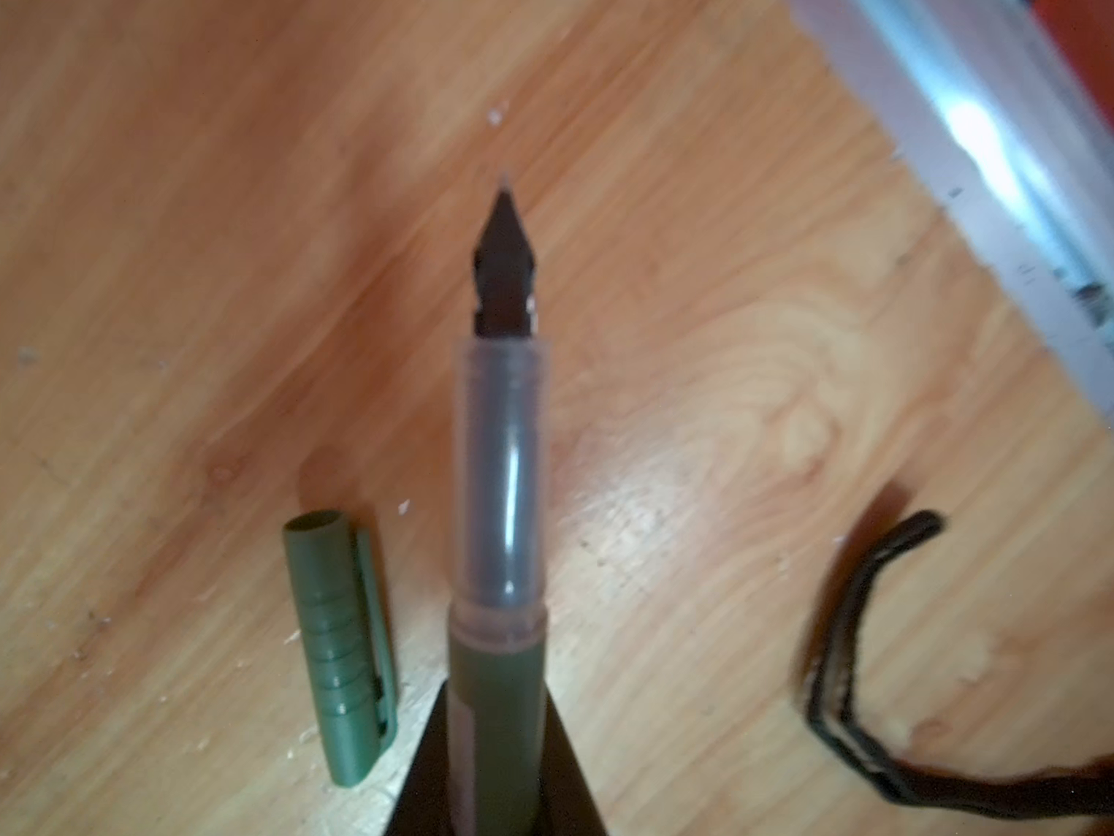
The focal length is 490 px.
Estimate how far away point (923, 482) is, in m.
0.118
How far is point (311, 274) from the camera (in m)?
0.102
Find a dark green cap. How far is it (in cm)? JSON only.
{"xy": [343, 655], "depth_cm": 10.5}
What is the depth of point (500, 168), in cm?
10.1
